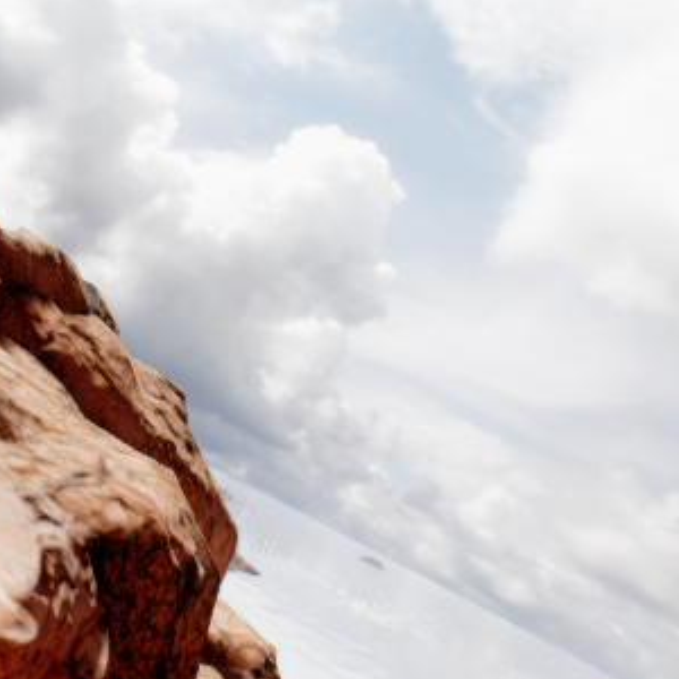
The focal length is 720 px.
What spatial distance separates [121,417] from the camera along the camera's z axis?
3347 cm

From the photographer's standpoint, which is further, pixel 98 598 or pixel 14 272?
pixel 14 272

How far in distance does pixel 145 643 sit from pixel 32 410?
8.15m

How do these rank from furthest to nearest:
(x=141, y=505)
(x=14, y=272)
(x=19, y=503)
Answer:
(x=14, y=272)
(x=141, y=505)
(x=19, y=503)

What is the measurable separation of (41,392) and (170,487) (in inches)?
235

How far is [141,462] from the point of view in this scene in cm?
2518

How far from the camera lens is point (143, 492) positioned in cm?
2195

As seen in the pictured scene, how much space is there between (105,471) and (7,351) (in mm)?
8633

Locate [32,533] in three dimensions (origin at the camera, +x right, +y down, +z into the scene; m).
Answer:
(-7.47, 4.68, 16.73)

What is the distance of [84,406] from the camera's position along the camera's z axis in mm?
31481

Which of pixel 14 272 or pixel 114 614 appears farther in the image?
pixel 14 272

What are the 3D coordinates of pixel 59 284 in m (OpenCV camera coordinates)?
(-13.78, -2.67, 33.28)

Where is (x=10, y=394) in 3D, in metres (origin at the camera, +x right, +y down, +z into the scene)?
(-10.59, 1.81, 21.69)

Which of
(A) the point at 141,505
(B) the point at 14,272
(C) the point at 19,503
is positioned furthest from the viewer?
(B) the point at 14,272

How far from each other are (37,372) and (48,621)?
15.2 metres

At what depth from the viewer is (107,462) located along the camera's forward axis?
22.5 metres

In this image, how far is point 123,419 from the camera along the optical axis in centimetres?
3356

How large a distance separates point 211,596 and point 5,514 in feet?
29.0

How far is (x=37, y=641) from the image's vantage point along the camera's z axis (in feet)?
46.3

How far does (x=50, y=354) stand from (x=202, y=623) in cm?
1344

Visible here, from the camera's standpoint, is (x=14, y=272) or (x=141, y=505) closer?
(x=141, y=505)

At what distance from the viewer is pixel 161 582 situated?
2006 cm

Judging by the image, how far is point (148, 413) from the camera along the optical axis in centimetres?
3629
